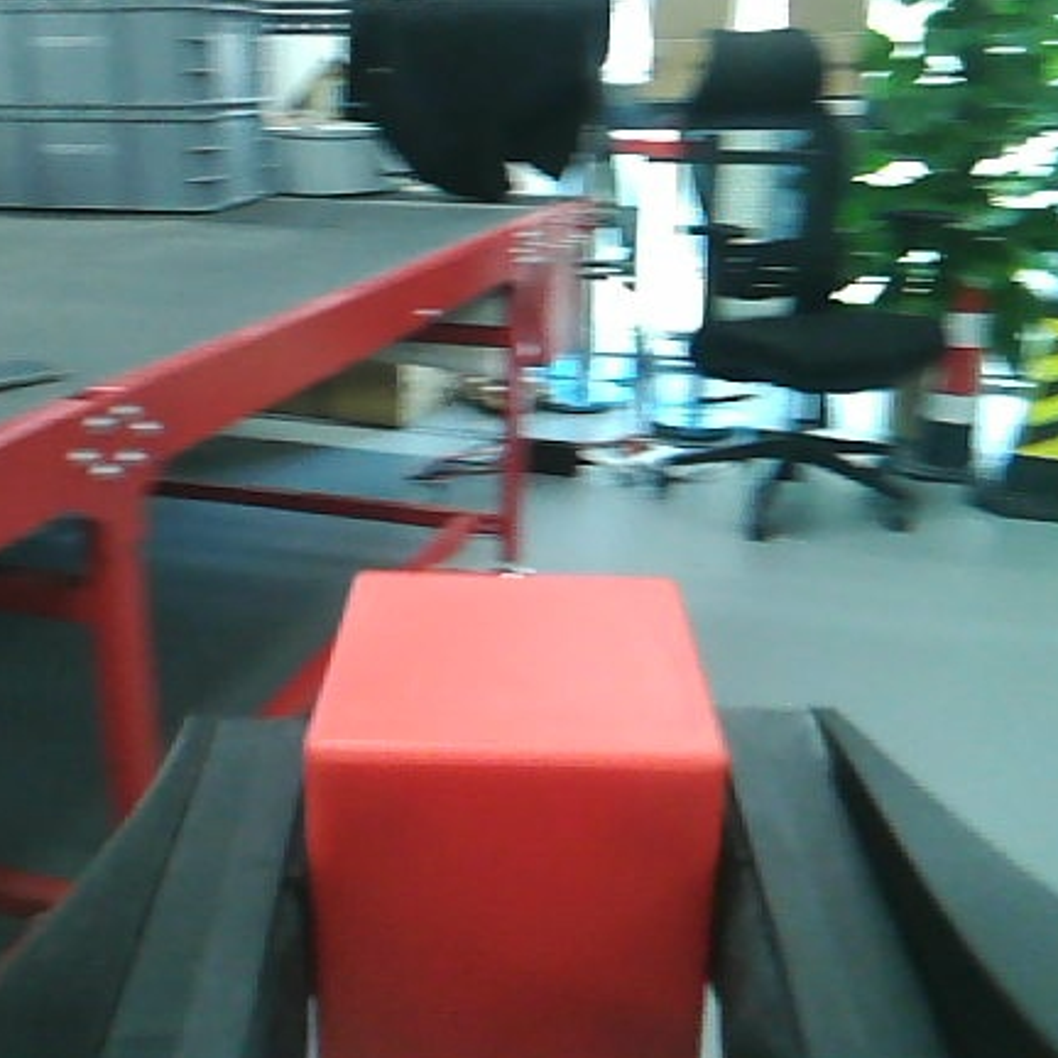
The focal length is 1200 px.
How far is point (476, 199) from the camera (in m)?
2.754
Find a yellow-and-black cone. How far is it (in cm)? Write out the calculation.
Location: (1044, 486)
Opposite edges: (1042, 353), (1042, 517)
Apparent size = 517 - 353 = 164 px
Physical size ≈ 39.6 cm
Distance = focal length * physical size / apparent size = 1200 * 39.6 / 164 = 289.8 cm
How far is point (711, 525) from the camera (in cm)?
294.2
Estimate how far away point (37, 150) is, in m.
2.595
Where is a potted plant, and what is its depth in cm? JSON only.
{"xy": [983, 162], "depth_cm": 317.2}
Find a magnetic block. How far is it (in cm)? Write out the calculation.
Location: (515, 750)
Opposite edges: (308, 822), (719, 830)
Apparent size = sqrt((719 - 308)^2 + (830 - 822)^2) = 411 px
Physical size ≈ 3.2 cm
Distance = focal length * physical size / apparent size = 1200 * 3.2 / 411 = 9.3 cm
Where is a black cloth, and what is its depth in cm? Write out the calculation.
Location: (478, 82)
Opposite edges: (351, 99), (601, 94)
Apparent size = sqrt((601 - 351)^2 + (99 - 94)^2) = 250 px
Physical size ≈ 56.7 cm
Distance = focal length * physical size / apparent size = 1200 * 56.7 / 250 = 272.2 cm
